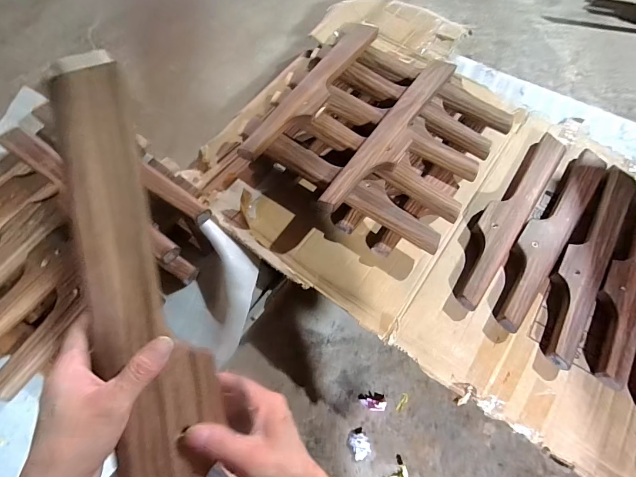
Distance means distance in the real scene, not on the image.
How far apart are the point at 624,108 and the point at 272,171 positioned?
4.855ft

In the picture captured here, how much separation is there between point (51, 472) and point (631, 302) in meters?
1.018

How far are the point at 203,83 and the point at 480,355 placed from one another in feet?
4.198

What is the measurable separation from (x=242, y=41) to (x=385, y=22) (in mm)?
596

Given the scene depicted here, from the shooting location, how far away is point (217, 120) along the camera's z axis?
4.069ft

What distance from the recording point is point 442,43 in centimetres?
119.3

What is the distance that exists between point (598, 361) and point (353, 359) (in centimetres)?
52.5

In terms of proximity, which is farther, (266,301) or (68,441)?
(266,301)

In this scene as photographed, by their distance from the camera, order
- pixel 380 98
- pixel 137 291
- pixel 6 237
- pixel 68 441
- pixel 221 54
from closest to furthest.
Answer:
1. pixel 68 441
2. pixel 137 291
3. pixel 6 237
4. pixel 380 98
5. pixel 221 54

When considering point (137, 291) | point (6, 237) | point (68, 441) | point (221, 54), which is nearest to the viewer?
point (68, 441)

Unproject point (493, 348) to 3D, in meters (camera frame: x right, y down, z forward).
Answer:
(0.378, 0.237, 0.740)

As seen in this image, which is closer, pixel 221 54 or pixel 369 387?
pixel 369 387

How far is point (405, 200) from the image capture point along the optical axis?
872 millimetres

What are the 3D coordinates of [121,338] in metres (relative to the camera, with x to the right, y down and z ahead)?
(-0.168, 0.086, 0.295)

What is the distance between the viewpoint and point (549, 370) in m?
0.719

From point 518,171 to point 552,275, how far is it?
1.006 ft

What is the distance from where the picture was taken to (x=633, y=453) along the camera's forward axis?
66.5 centimetres

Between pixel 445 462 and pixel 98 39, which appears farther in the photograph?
pixel 98 39

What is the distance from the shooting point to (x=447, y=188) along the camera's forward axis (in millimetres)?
872

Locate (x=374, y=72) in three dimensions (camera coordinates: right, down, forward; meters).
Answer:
(0.164, -0.486, 1.006)

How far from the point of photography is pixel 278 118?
2.792ft

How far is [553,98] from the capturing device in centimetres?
115.2

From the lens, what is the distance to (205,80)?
1.310m
